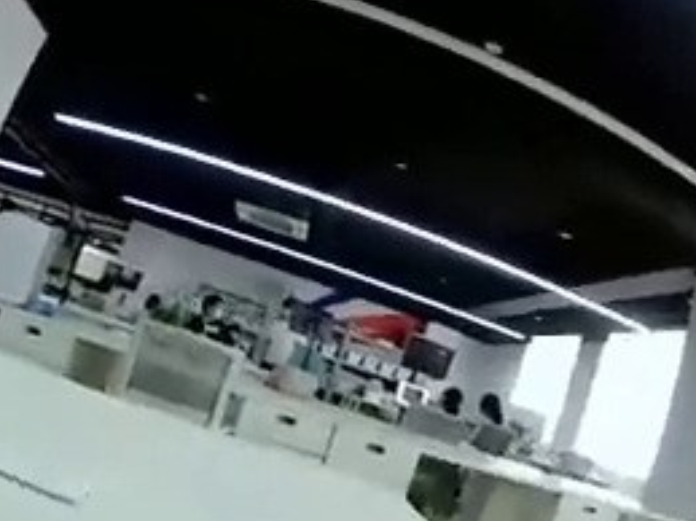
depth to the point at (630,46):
87 in.
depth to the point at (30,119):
165 in.
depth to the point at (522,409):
175 in.
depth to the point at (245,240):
173 in.
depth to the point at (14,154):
168 in.
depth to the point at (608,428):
171 in.
